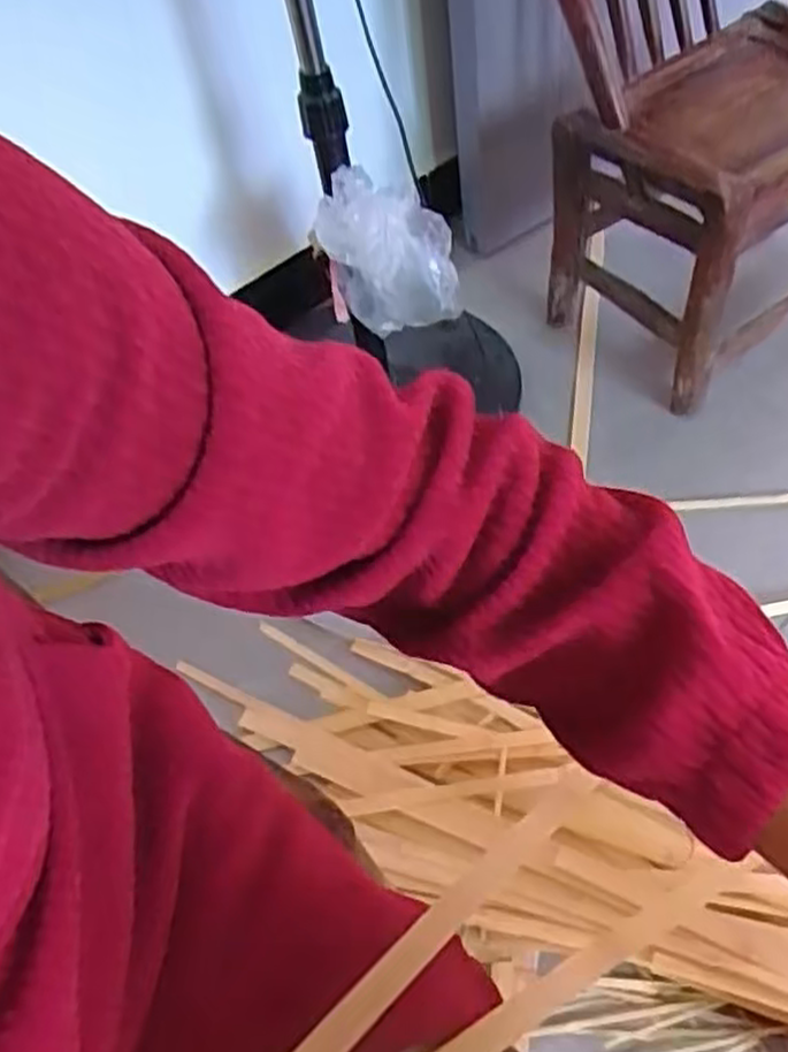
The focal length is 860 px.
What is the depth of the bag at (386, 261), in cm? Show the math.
Endpoints: (384, 186), (384, 337)
Physical size ≈ 17.1 cm
Apparent size = 337 - 186 = 151 px
Depth = focal length * physical size / apparent size = 860 * 17.1 / 151 = 97.4 cm
